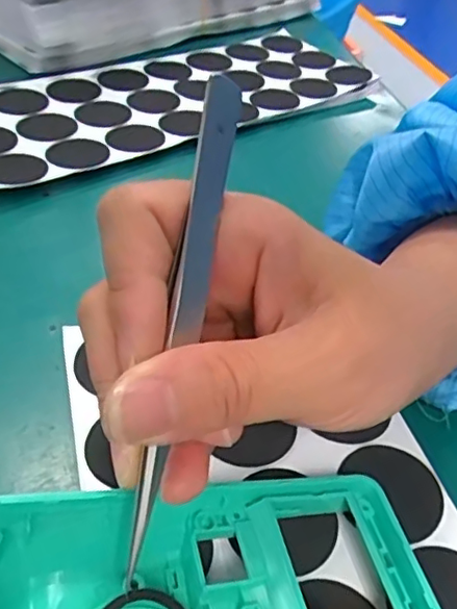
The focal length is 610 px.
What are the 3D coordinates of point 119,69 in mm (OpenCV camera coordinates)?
(-79, -171, 445)

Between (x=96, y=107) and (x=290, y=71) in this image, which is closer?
(x=96, y=107)

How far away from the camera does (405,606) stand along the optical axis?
0.169 metres

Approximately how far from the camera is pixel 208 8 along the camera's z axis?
1.695 feet

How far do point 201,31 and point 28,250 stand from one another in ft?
0.995

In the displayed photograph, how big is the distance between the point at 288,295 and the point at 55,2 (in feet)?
1.136

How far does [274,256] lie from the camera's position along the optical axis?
15.3cm

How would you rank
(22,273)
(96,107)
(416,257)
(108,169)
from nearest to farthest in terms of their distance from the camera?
1. (416,257)
2. (22,273)
3. (108,169)
4. (96,107)

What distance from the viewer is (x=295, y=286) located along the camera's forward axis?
0.509 ft

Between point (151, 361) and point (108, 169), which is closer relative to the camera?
point (151, 361)

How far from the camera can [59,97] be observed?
1.301 ft

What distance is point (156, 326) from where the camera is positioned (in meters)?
0.137

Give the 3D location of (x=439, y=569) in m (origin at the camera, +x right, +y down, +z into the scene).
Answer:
(0.064, 0.080, 0.182)

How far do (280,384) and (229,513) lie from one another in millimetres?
54

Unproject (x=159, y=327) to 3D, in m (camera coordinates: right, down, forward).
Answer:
(-0.015, 0.005, 0.138)

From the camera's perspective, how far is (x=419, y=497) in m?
0.195

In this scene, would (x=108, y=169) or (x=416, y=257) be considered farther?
(x=108, y=169)

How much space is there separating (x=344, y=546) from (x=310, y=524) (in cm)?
1.2

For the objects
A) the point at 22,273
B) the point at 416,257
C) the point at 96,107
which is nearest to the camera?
the point at 416,257

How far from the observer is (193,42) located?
50.9 centimetres

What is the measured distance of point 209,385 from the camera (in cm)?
13.4

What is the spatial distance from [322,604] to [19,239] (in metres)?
0.218

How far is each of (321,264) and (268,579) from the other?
0.273 feet
